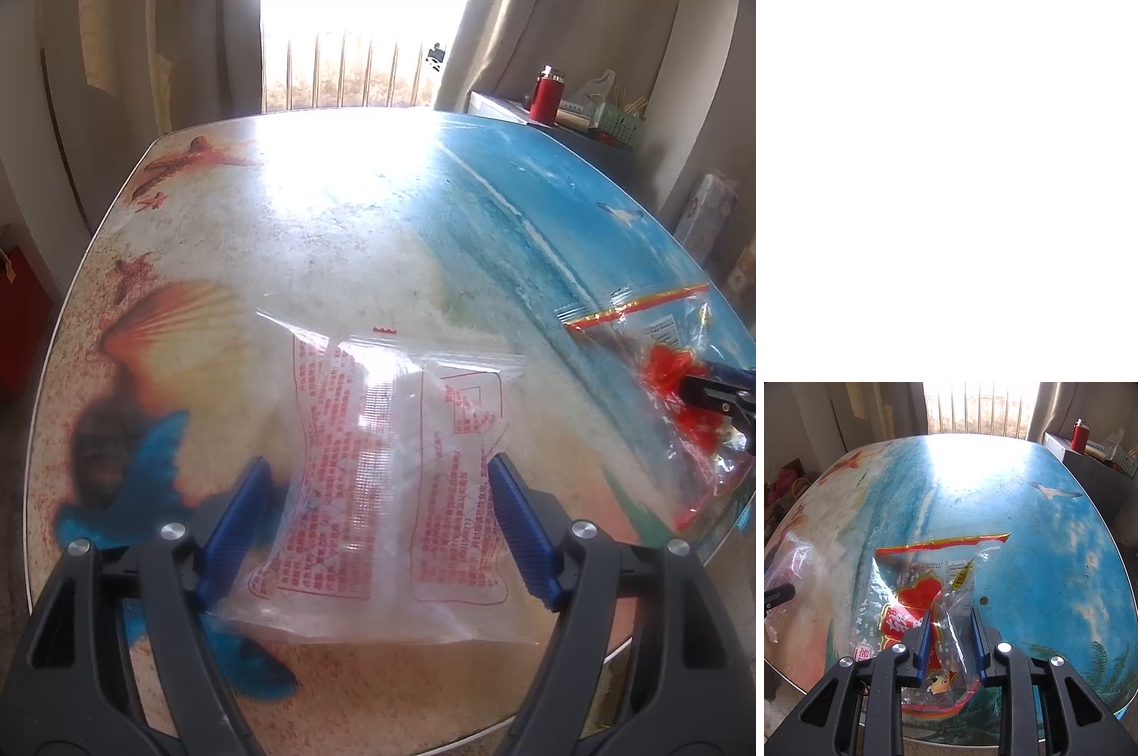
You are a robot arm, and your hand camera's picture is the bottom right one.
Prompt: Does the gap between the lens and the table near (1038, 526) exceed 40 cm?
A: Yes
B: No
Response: B

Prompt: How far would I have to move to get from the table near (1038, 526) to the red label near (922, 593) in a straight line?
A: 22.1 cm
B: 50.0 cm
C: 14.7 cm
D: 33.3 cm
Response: C

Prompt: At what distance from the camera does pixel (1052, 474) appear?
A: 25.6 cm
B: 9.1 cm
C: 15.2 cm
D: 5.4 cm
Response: A

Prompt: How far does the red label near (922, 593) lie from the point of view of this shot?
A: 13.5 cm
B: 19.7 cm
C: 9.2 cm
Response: A

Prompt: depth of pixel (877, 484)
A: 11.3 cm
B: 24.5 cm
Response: B

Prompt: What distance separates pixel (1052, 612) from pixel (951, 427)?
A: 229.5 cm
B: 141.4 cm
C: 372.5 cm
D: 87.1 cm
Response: A

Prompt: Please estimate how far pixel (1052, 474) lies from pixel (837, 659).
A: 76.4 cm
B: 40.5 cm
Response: B

